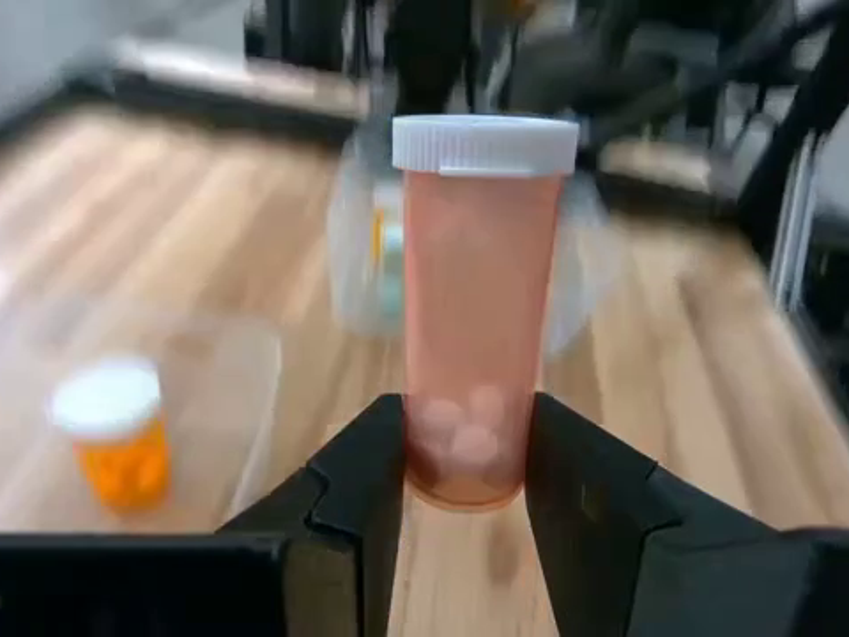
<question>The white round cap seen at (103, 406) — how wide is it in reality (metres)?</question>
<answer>roughly 0.046 m</answer>
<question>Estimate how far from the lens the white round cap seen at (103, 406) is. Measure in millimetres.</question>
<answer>I'd estimate 253 mm.</answer>
